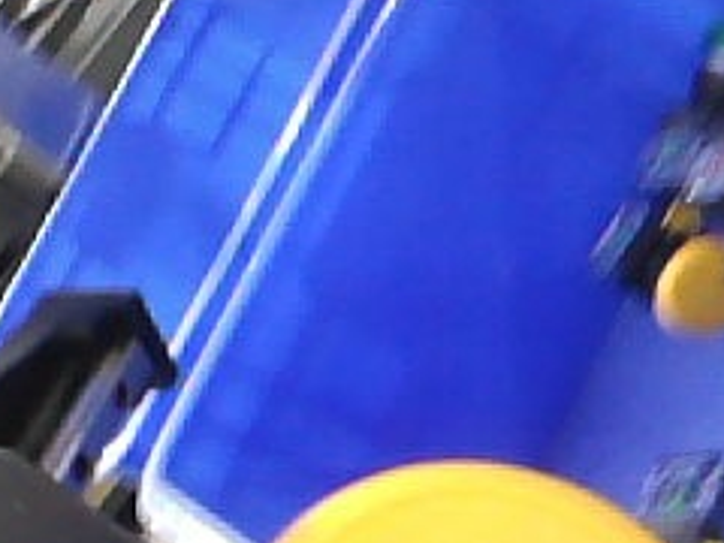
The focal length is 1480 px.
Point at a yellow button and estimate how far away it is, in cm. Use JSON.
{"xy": [704, 300], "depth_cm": 57.0}
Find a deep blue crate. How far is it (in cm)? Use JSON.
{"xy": [173, 188], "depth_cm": 102.9}
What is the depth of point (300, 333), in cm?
59.9
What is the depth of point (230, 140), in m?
1.038
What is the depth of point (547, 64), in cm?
62.4
